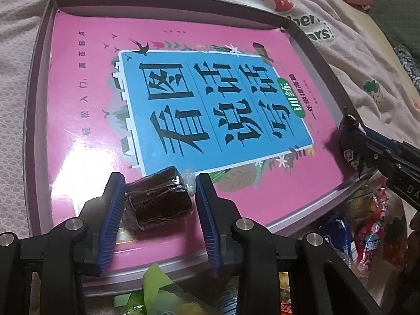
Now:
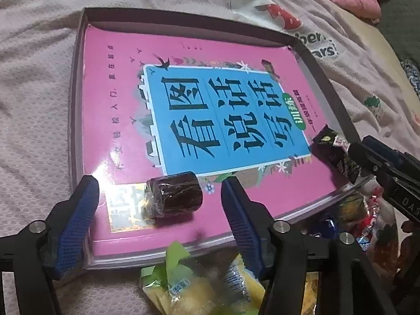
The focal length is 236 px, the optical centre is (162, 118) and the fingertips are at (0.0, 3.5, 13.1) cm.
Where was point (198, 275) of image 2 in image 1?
[185, 302]
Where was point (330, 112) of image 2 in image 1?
[330, 98]
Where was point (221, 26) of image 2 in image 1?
[207, 7]
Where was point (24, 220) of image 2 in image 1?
out of view
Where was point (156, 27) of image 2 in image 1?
[133, 11]
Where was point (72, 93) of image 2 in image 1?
[32, 83]
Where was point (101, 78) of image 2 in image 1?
[69, 67]
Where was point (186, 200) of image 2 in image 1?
[168, 206]
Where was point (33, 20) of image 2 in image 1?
[0, 10]
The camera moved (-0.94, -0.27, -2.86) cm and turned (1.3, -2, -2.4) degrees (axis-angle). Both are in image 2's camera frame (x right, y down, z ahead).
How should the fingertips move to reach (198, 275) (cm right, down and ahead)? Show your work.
Same point in image 1: (185, 302)
Lens distortion: too large to triangulate
Depth by eye ≈ 10.0 cm
Right of the camera ≈ 1.8 cm
Down from the camera ≈ 8.0 cm
From the fingertips = (right, down, depth) − fingertips = (1.8, 8.0, 10.0) − (0.0, 3.5, 13.1) = (1.8, 4.5, -3.1) cm
Between the fingers? no
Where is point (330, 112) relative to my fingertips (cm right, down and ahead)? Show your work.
Same point in image 1: (330, 98)
Lens distortion: too large to triangulate
Depth by eye ≈ 25.0 cm
Right of the camera ≈ 21.9 cm
Down from the camera ≈ -0.8 cm
From the fingertips = (right, down, depth) − fingertips = (21.9, -0.8, 25.0) − (0.0, 3.5, 13.1) = (21.9, -4.3, 11.9) cm
Between the fingers? no
